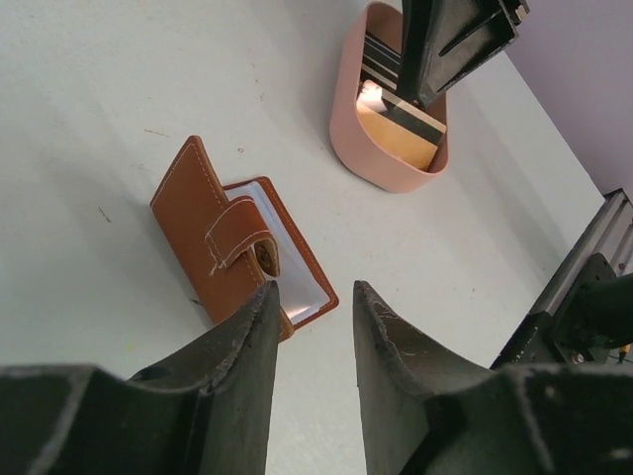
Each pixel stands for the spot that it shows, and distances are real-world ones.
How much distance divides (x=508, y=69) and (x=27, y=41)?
0.593 metres

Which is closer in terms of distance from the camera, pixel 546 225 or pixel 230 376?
pixel 230 376

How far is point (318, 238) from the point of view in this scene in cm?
30.9

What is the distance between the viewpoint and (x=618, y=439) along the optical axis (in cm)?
3.0

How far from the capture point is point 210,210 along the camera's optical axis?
0.207 m

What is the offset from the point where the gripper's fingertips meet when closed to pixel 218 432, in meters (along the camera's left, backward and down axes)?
(0.013, 0.090, 0.009)

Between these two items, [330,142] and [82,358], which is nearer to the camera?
[82,358]

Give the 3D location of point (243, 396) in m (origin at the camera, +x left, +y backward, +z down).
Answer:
(0.013, -0.076, 0.029)

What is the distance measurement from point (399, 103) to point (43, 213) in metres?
0.281

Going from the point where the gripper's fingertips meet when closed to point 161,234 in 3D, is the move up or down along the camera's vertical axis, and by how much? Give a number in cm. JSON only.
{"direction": "up", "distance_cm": 2.0}

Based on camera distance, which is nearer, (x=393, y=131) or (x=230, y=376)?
(x=230, y=376)

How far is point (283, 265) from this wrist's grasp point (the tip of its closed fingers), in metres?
0.126

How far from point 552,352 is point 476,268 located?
11.1 centimetres

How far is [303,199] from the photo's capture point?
315 millimetres

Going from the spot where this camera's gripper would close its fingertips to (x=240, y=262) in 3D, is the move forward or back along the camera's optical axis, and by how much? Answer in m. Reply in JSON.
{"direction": "forward", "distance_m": 0.055}

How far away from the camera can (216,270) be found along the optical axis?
8.66 inches

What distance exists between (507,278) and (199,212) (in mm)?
322

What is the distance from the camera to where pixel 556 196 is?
1.773 feet

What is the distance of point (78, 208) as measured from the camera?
0.752 feet

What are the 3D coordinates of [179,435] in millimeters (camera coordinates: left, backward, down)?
(17, -52, 24)

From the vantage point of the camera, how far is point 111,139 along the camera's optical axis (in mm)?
254

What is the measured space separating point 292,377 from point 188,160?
0.140 metres

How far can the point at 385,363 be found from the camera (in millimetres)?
77

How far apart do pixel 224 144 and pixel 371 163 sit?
112 millimetres

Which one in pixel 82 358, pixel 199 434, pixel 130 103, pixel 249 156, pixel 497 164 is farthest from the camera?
pixel 497 164

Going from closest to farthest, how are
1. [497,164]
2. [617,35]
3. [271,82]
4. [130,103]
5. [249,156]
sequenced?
[130,103]
[249,156]
[271,82]
[497,164]
[617,35]

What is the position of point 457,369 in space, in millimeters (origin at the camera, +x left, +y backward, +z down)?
(-24, -72, 23)
